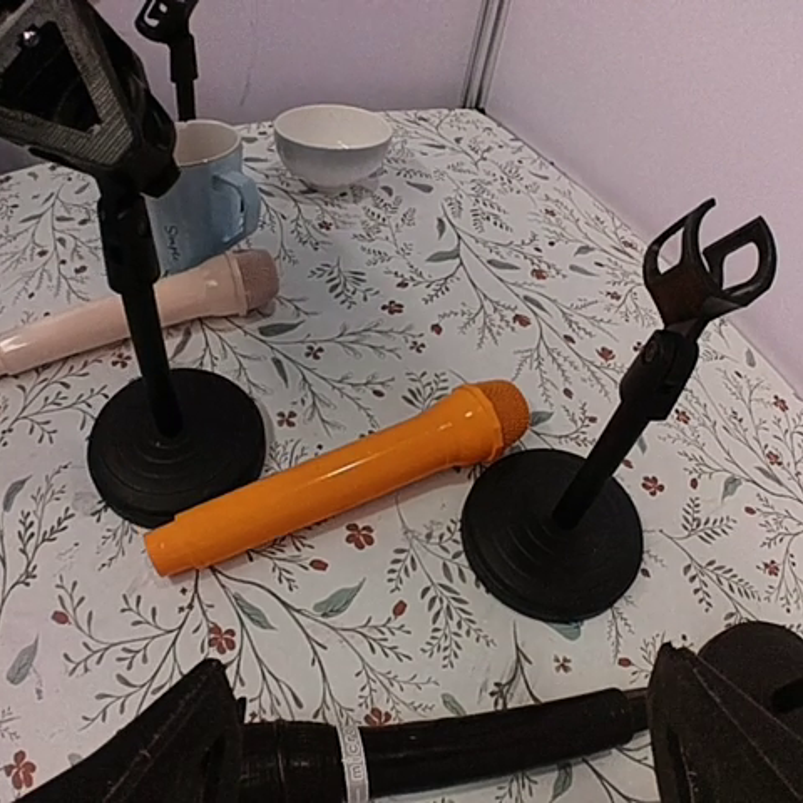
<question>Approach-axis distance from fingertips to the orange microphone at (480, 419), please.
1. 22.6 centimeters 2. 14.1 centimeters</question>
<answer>1</answer>
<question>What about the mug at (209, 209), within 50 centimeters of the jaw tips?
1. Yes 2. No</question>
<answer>1</answer>
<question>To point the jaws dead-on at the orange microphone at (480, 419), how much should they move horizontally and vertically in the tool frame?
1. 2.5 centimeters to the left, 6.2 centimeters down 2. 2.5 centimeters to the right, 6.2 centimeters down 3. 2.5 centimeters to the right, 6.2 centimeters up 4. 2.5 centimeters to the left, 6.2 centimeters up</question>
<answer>2</answer>
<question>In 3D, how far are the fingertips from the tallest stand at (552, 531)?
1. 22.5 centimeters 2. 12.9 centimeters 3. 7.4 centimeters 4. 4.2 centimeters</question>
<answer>1</answer>
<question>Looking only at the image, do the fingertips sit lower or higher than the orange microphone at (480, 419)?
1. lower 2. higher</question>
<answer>1</answer>
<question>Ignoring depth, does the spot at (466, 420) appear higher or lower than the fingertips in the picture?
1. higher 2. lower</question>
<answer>1</answer>
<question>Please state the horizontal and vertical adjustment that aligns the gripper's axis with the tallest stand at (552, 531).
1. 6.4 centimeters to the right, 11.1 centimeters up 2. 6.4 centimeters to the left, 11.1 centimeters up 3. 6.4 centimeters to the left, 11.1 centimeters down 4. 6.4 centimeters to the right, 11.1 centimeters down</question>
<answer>4</answer>
